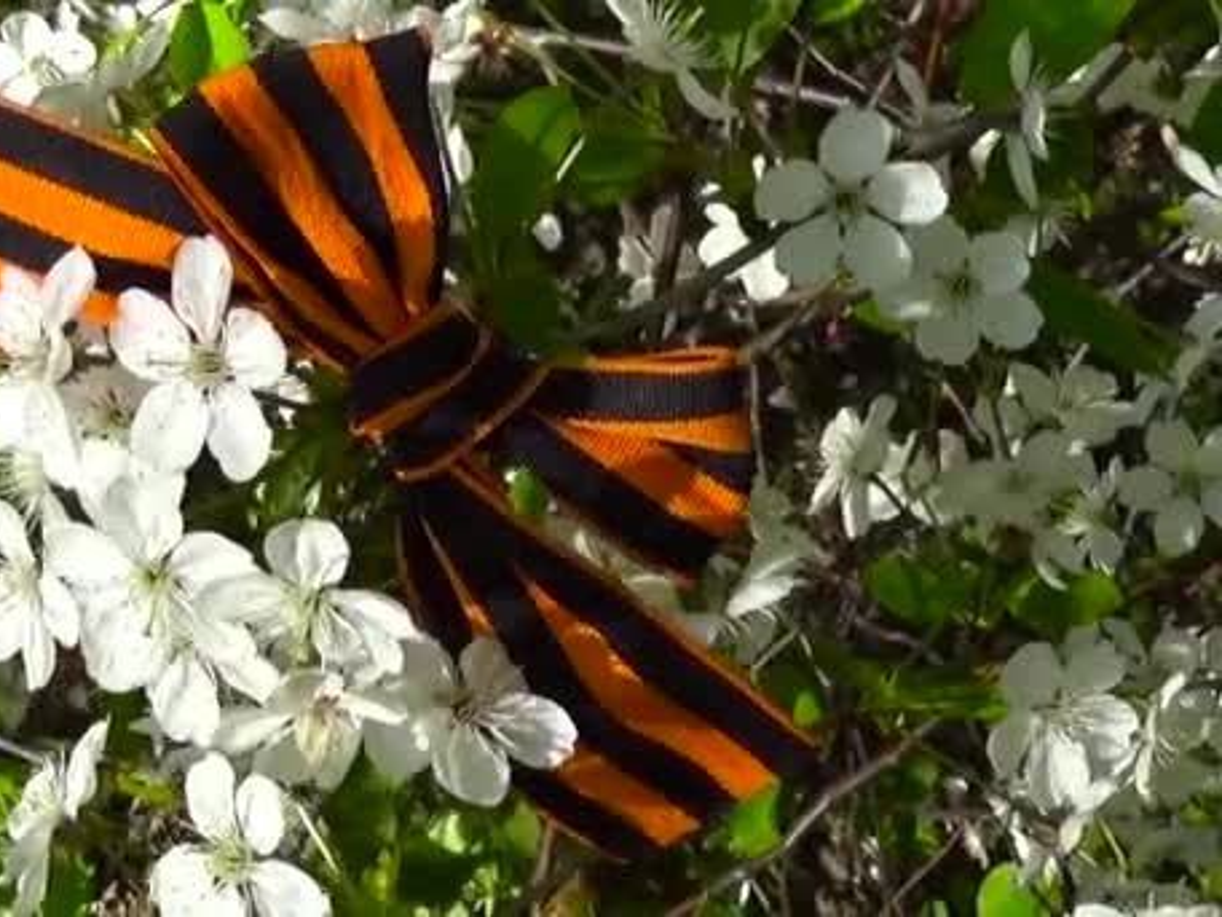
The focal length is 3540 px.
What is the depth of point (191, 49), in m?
0.510
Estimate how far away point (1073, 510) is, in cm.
56.5
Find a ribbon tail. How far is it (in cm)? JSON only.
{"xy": [596, 671], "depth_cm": 46.4}
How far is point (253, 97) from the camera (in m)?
0.446
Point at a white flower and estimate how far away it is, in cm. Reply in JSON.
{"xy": [156, 607], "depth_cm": 44.4}
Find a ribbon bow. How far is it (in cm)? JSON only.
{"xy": [411, 395], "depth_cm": 44.3}
